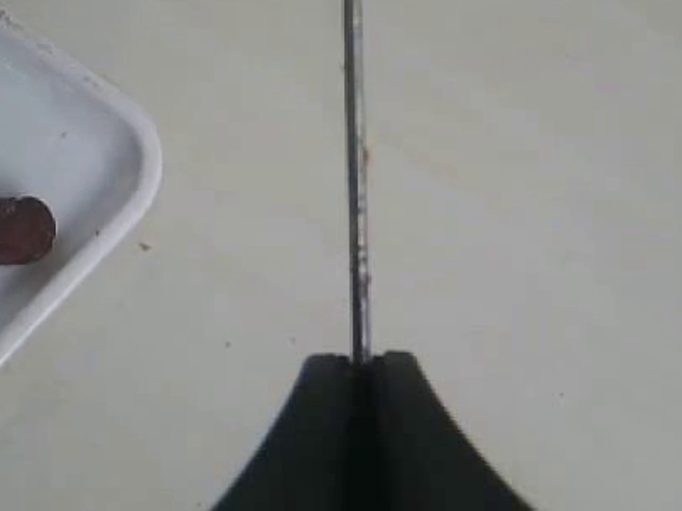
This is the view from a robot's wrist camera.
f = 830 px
How far does the point at (164, 294) lie from the point of view of this shot (cm)? -> About 26.9 cm
How far does the point at (395, 149) lie from the point of view of this shot (cm)? -> About 29.7 cm
How far does the point at (478, 355) lie from the point of view of this shot (cm)? -> About 27.5 cm
